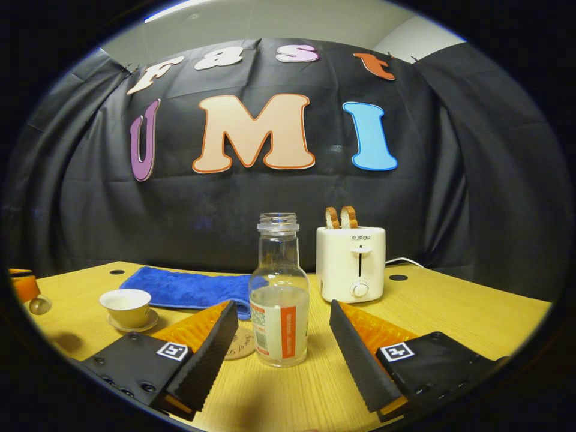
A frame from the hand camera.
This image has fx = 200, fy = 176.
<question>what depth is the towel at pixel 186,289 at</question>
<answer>35.7 cm</answer>
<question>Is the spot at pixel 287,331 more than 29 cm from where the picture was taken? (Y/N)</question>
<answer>N</answer>
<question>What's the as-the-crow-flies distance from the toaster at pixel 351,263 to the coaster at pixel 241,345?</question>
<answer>26.9 cm</answer>
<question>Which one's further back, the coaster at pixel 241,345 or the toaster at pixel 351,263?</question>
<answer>the toaster</answer>
